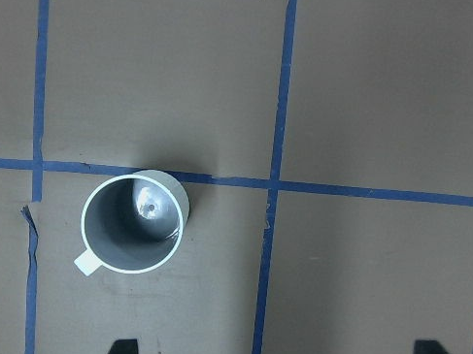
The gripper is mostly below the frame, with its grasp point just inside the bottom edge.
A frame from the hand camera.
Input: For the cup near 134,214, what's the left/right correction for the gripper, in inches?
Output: left by 4.8
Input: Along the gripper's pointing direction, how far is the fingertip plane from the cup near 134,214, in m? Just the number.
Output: 0.304
